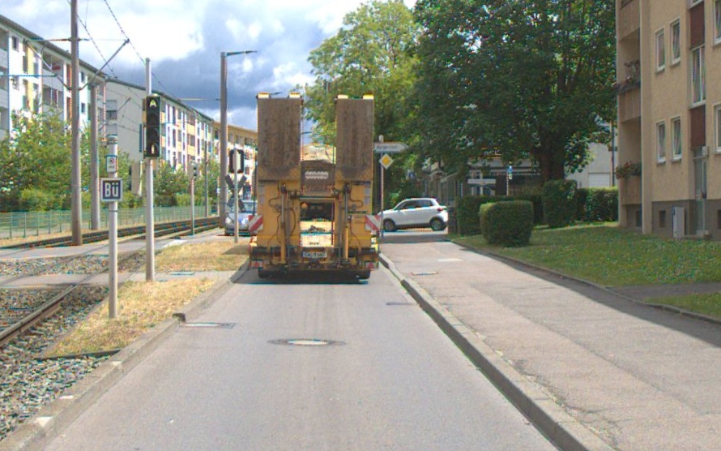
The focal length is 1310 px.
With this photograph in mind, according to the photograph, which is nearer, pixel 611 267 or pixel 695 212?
pixel 611 267

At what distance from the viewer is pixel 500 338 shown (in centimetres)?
1407

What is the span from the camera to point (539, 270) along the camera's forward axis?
26521 mm

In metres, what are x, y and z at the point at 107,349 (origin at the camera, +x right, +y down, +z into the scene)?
(-2.48, 1.15, 12.77)

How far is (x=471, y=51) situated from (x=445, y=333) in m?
35.0

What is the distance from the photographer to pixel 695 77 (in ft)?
125

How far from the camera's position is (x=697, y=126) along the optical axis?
124ft

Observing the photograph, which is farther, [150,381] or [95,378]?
[150,381]

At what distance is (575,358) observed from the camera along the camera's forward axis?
12.2 metres

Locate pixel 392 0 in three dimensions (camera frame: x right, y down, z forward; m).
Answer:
(1.89, -12.61, 76.86)

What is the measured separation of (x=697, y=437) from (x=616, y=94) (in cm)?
4111

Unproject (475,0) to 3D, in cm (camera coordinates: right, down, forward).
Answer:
(432, -811, 4943)

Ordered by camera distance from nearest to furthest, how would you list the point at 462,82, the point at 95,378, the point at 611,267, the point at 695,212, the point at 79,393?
1. the point at 79,393
2. the point at 95,378
3. the point at 611,267
4. the point at 695,212
5. the point at 462,82

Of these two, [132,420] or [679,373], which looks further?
[679,373]

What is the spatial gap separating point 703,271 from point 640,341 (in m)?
9.39

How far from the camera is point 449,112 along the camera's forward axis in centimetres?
4983

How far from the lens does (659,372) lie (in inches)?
432

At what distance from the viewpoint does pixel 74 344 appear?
1377 cm

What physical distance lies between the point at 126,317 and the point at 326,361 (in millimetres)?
5130

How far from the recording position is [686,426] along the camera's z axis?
8.56 meters

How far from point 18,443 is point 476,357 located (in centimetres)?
658

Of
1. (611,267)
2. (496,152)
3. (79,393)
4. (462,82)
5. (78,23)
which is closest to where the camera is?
(79,393)

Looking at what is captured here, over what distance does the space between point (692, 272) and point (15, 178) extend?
59.8m
